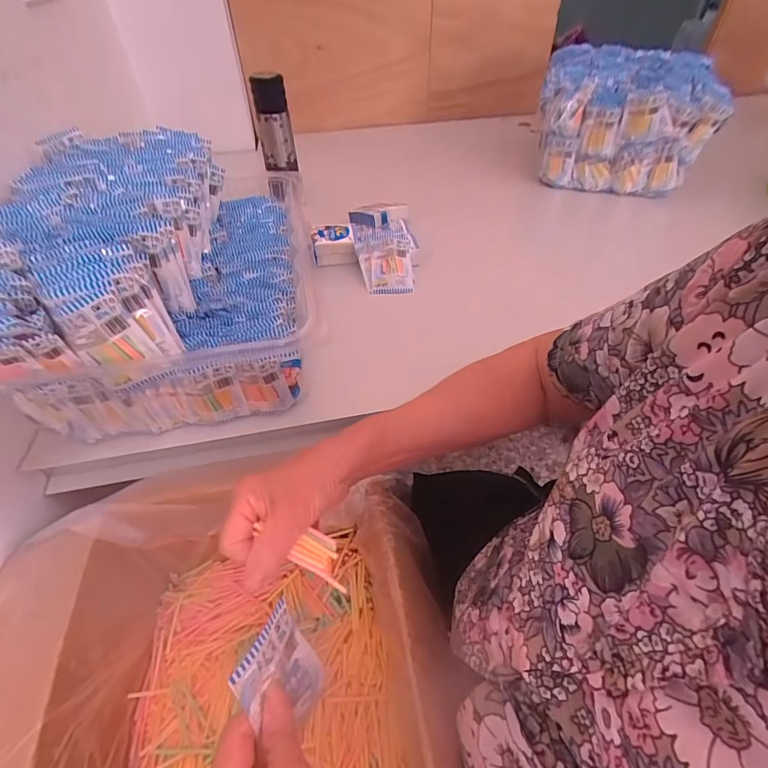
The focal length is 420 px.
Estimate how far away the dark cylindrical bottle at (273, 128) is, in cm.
85.0
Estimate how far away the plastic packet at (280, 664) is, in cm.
29.7
